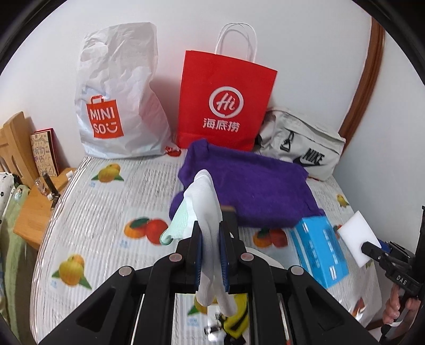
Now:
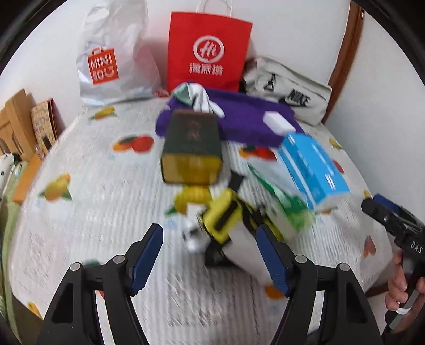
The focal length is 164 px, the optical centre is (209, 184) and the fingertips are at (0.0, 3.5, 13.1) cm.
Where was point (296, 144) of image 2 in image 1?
[309, 233]
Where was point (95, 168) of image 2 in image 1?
[108, 255]
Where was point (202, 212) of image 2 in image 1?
[221, 318]
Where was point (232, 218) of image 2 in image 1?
[244, 321]
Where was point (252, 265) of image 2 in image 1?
out of view
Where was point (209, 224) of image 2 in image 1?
[227, 326]
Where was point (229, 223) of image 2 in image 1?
[242, 324]
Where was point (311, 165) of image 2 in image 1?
[319, 257]
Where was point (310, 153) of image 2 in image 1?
[320, 242]
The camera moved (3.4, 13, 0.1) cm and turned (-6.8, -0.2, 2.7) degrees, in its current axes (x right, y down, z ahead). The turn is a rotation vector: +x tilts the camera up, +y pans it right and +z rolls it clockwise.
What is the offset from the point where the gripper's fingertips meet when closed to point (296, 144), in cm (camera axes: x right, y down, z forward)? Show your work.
In image 1: (309, 233)
Lens distortion: too large to triangulate
Depth by eye ≈ 27.1 cm
Right of the camera ≈ 16.4 cm
Down from the camera ≈ -7.6 cm
From the fingertips = (right, down, depth) − fingertips = (16.4, -7.6, 27.1) − (0.0, 3.5, 13.1) = (16.4, -11.1, 14.0) cm
Would the fingertips close on that exact spot? no
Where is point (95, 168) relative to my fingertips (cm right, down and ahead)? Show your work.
In image 1: (108, 255)
Lens distortion: too large to triangulate
Depth by eye ≈ 23.1 cm
Right of the camera ≈ -19.7 cm
Down from the camera ≈ -2.8 cm
From the fingertips = (right, down, depth) − fingertips = (-19.7, -2.8, 23.1) − (0.0, 3.5, 13.1) = (-19.7, -6.3, 10.0) cm
Would the fingertips close on that exact spot? no
